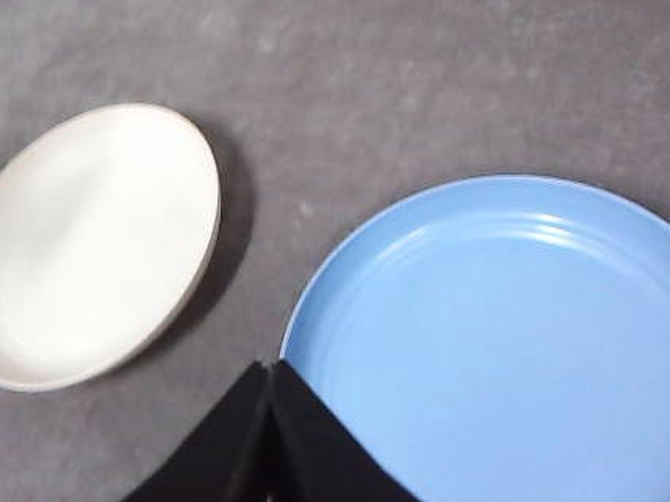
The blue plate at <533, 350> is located 24 centimeters from the end effector's fingertips.
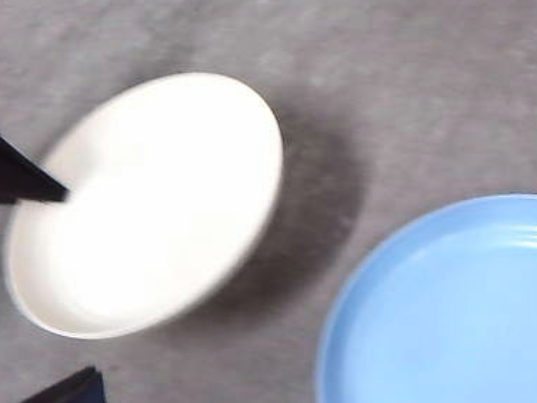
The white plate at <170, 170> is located 38 centimeters from the end effector's fingertips.
